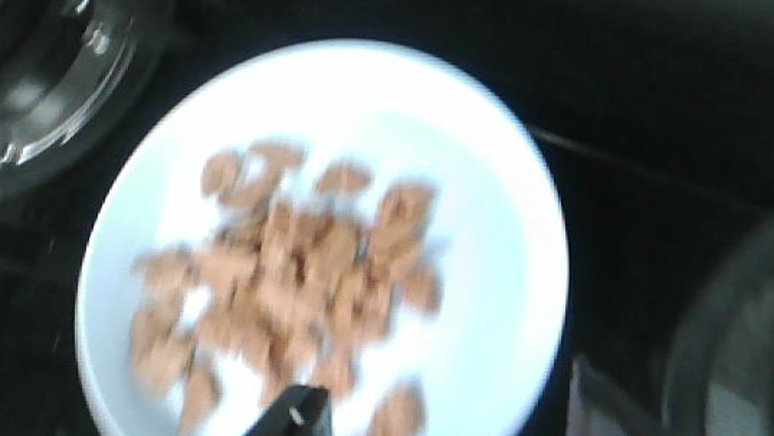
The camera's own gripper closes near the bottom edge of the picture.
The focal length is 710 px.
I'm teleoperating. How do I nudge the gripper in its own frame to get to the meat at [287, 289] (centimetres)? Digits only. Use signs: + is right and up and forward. [-6.0, -4.4, 15.1]
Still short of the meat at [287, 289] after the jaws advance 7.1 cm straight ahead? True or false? true
